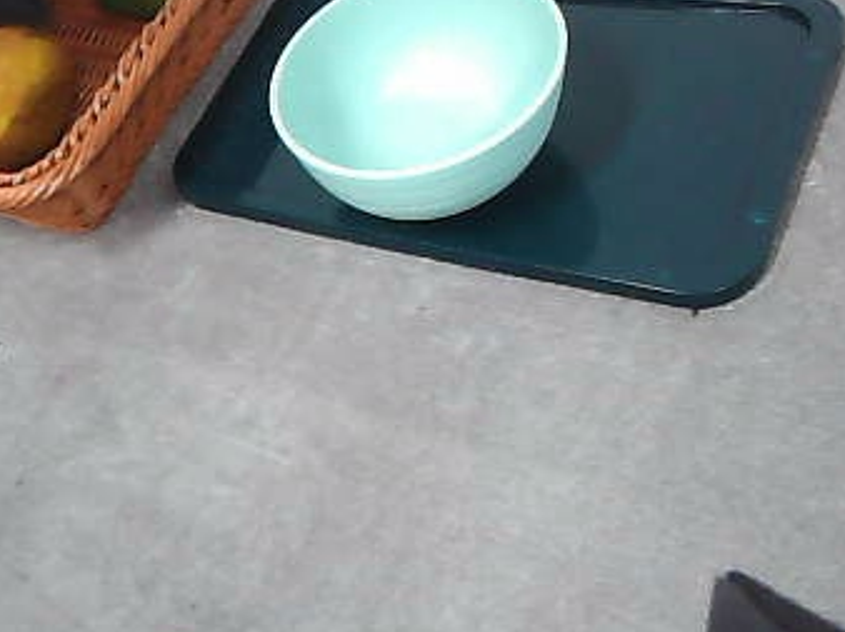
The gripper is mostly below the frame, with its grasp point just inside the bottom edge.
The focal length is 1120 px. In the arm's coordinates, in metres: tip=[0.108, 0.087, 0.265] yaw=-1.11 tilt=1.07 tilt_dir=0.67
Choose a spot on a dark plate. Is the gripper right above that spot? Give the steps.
Dark plate: pixel (701, 121)
Going straight down, the gripper lands: below the image
Offset right in the image ≈ 0.086 m
Offset up in the image ≈ 0.304 m
Image right, in the arm's axes = (cos(yaw), sin(yaw)) = (cos(-1.11), sin(-1.11)) = (0.445, -0.896)
Image up, in the arm's axes = (-sin(yaw), cos(yaw)) = (0.896, 0.445)
Move = offset right · image right + offset up · image up = 0.086 · (0.445, -0.896) + 0.304 · (0.896, 0.445) = (0.311, 0.058) m
Target = tip + move = (0.108, 0.087) + (0.311, 0.058) = (0.419, 0.145) m
Distance to move = √(0.311² + 0.058²) = 0.316 m
Lined up (within 0.02 m)? 0.316 ≥ 0.02, so no
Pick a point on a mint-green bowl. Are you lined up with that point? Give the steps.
Mint-green bowl: pixel (423, 83)
Going straight down, the gripper lands: below the image
Offset right in the image ≈ -0.022 m
Offset up in the image ≈ 0.348 m
Image right, in the arm's axes = (cos(yaw), sin(yaw)) = (cos(-1.11), sin(-1.11)) = (0.445, -0.896)
Image up, in the arm's axes = (-sin(yaw), cos(yaw)) = (0.896, 0.445)
Move = offset right · image right + offset up · image up = -0.022 · (0.445, -0.896) + 0.348 · (0.896, 0.445) = (0.302, 0.175) m
Target = tip + move = (0.108, 0.087) + (0.302, 0.175) = (0.410, 0.262) m
Distance to move = √(0.302² + 0.175²) = 0.349 m
Lined up (within 0.02 m)? 0.349 ≥ 0.02, so no
